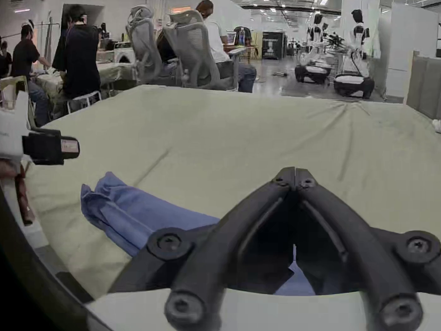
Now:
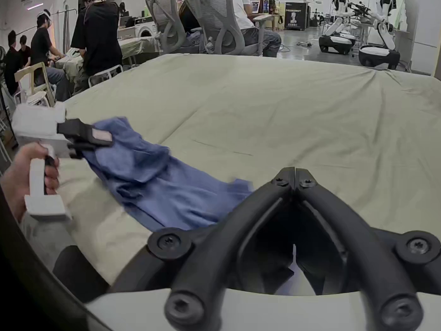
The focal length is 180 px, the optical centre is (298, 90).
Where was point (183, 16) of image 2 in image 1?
[160, 46]
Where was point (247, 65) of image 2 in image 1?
[221, 100]
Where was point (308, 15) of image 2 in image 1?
[285, 44]
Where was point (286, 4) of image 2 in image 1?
[263, 34]
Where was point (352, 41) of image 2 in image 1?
[328, 69]
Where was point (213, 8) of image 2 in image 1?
[189, 40]
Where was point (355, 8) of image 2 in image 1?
[329, 38]
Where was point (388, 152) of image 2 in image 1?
[353, 189]
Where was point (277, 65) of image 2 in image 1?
[250, 101]
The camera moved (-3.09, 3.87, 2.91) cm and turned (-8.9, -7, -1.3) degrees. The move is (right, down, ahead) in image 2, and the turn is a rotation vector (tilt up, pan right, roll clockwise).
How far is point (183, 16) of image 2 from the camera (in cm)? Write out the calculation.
Match in image 1: (160, 46)
Lens distortion: too large to triangulate
Depth by eye ≈ 141.2 cm
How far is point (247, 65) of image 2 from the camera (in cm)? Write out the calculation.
Match in image 1: (221, 100)
Lens distortion: too large to triangulate
Depth by eye ≈ 91.6 cm
